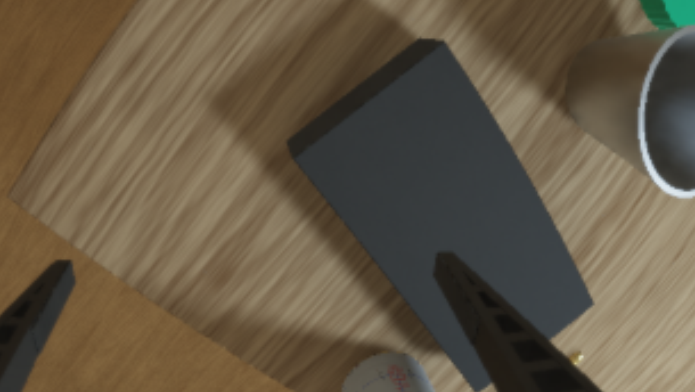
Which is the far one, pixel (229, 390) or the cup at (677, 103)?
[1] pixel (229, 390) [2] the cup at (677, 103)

1

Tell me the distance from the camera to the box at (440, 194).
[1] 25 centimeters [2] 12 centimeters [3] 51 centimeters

1

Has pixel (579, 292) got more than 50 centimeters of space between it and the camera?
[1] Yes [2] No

2

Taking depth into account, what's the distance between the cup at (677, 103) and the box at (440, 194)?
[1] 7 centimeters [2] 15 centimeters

2

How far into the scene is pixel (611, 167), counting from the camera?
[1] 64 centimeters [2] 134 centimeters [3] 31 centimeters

3

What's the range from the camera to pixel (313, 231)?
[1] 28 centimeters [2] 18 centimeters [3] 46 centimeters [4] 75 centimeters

1

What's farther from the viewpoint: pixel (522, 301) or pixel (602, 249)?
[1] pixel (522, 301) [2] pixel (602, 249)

2

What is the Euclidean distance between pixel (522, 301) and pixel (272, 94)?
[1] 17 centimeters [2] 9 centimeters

1

